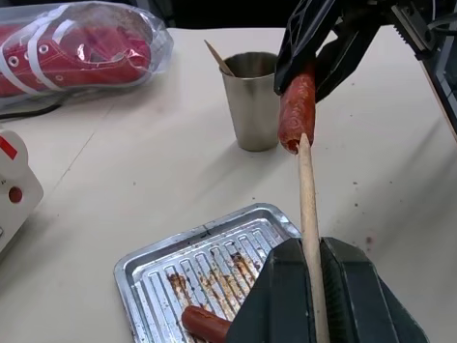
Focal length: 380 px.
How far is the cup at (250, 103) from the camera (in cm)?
37.6
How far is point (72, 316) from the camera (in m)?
0.265
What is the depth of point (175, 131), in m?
0.439
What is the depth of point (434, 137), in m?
0.422
